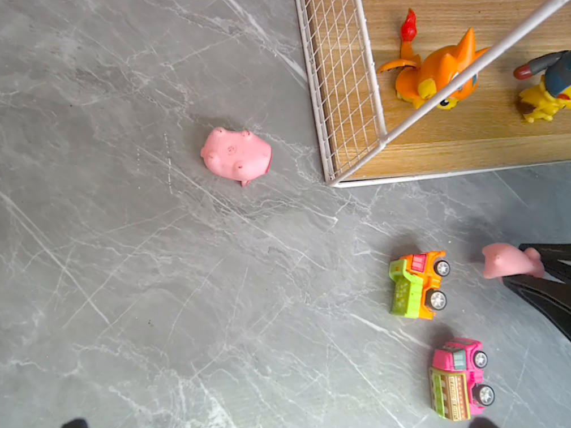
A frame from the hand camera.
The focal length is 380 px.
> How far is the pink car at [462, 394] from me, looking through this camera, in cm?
Approximately 26.2 cm.
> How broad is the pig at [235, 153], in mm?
Approximately 45 mm.
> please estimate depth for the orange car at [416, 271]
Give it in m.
Approximately 0.271 m.
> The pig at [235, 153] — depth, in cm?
Approximately 24.8 cm.
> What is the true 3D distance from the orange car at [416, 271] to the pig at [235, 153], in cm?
Approximately 14.8 cm.
